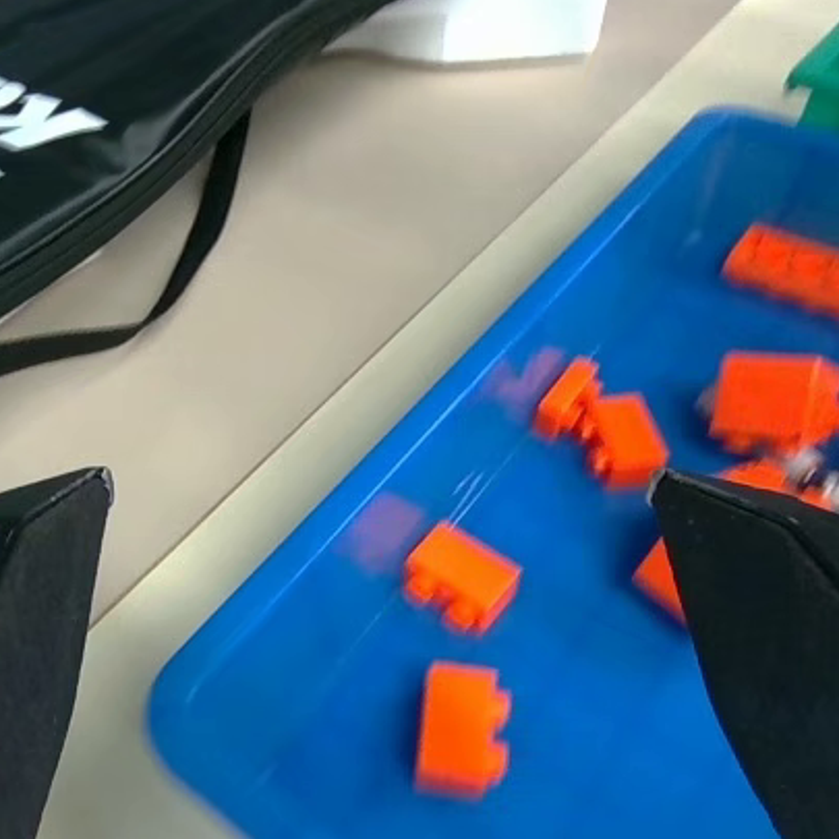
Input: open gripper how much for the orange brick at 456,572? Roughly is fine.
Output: 30mm
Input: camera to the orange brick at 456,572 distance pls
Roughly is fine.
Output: 235mm
